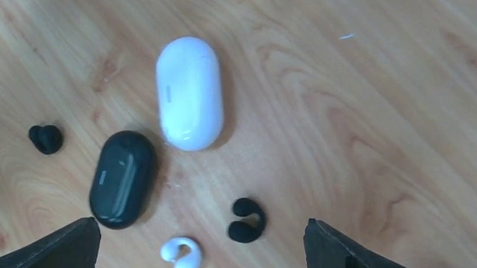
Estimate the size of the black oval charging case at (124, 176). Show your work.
Actual size ≈ 6.5 cm
Endpoints: (110, 228), (137, 132)
Apparent size = √((137 - 110)² + (228 - 132)²) = 100 px
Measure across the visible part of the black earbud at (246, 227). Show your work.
Actual size ≈ 2.6 cm
Endpoints: (243, 243), (252, 200)
Apparent size = √((252 - 243)² + (243 - 200)²) = 44 px
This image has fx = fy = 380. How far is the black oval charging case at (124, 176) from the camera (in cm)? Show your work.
Distance = focal length · actual size / apparent size = 380 · 6.5 / 100 = 24.7 cm
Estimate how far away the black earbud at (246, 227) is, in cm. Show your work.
Distance = focal length · actual size / apparent size = 380 · 2.6 / 44 = 22.5 cm
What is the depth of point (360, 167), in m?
0.209
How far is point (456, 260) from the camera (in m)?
0.195
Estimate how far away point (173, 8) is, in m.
0.243
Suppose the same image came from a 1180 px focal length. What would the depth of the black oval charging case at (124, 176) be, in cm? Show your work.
Distance = focal length · actual size / apparent size = 1180 · 6.5 / 100 = 76.7 cm
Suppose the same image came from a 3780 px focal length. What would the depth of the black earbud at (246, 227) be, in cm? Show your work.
Distance = focal length · actual size / apparent size = 3780 · 2.6 / 44 = 223.4 cm
